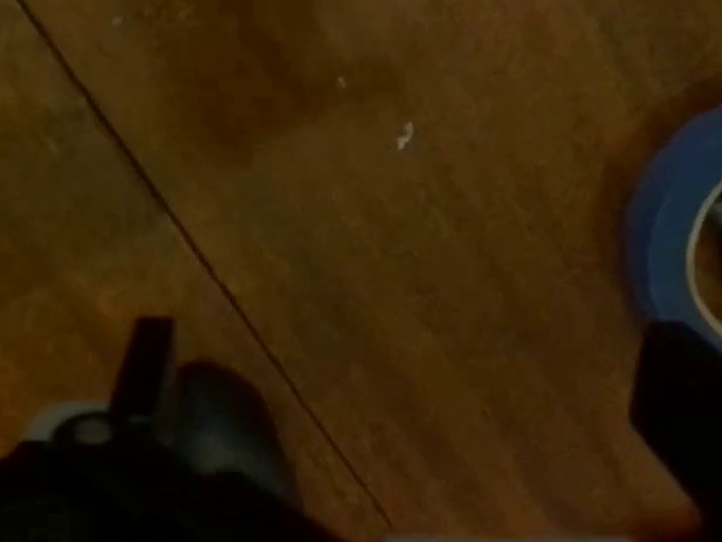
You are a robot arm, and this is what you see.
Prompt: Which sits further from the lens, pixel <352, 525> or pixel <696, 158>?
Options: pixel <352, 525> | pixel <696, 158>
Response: pixel <352, 525>

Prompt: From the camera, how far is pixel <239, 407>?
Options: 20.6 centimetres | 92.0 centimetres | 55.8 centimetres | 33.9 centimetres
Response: 33.9 centimetres

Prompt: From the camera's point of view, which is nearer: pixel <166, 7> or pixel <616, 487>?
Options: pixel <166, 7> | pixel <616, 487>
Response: pixel <166, 7>

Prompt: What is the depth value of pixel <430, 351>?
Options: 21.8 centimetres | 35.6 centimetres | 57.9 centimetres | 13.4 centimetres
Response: 35.6 centimetres

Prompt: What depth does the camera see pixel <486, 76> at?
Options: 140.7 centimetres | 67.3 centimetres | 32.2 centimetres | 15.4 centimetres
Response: 32.2 centimetres

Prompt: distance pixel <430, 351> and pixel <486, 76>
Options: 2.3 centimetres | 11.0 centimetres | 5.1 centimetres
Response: 11.0 centimetres

